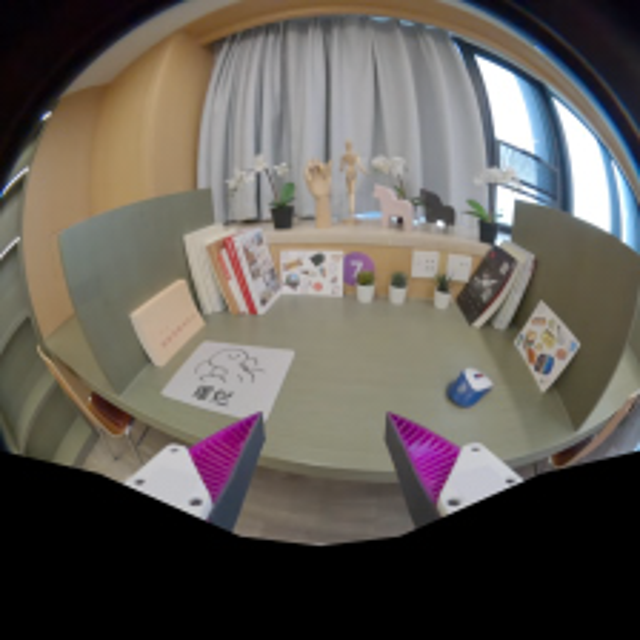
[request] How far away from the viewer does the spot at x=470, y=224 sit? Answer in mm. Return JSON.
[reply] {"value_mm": 950}
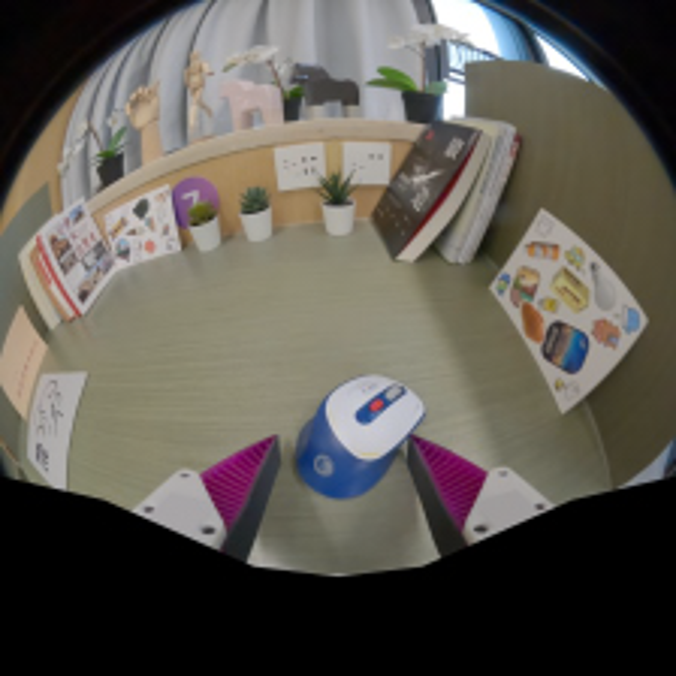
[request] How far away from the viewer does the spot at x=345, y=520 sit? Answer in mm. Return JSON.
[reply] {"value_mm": 157}
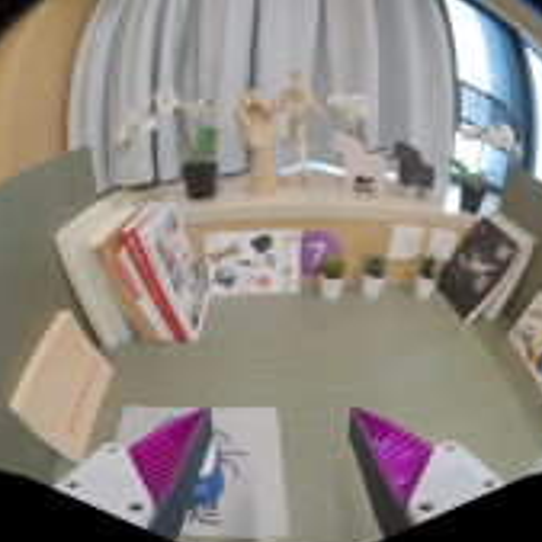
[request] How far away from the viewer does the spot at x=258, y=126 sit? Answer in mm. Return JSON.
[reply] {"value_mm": 549}
